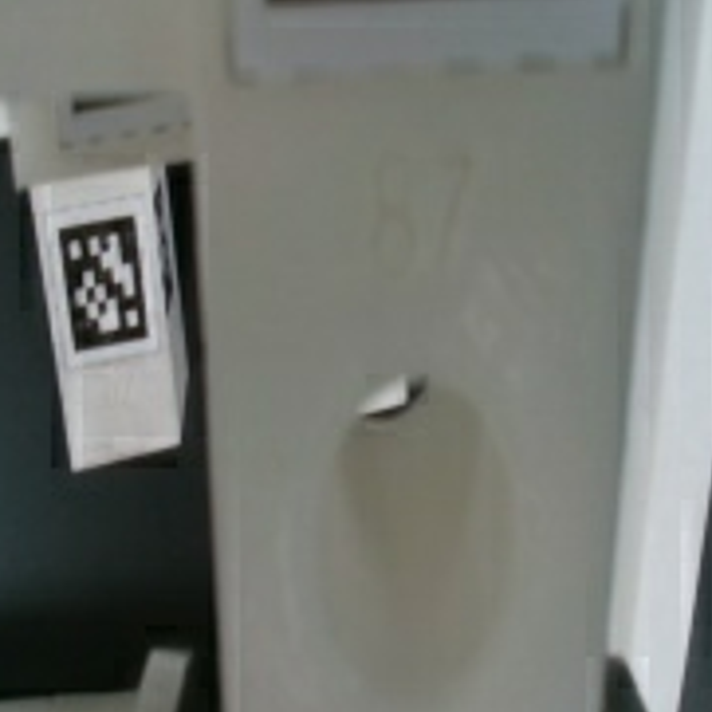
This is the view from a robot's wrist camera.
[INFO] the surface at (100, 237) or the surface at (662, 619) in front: surface at (100, 237)
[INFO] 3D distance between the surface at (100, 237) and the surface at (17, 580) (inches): 3.8
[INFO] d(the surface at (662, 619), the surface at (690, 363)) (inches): 2.0
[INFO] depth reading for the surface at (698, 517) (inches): 7.9
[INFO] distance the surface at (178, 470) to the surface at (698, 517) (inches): 6.7
